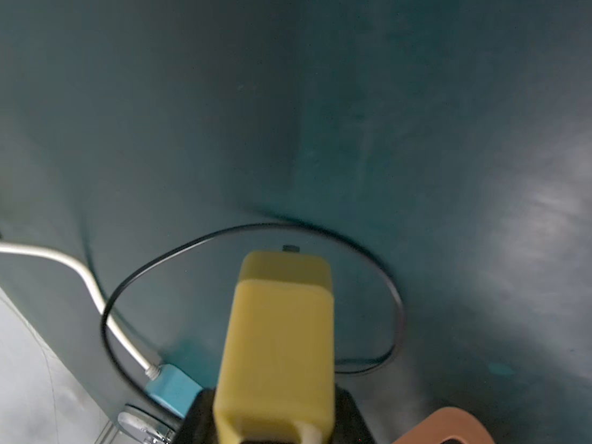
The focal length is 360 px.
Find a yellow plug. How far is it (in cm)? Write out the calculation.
Position in the image: (276, 383)
Edge pixels: (222, 361), (333, 377)
Apparent size = √((333 - 222)² + (377 - 361)²) = 112 px
Real size ≈ 2.4 cm
Distance from the camera = focal length × real size / apparent size = 360 × 2.4 / 112 = 7.7 cm
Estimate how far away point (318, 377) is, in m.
0.08
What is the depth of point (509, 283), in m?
0.13
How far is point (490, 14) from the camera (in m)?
0.09
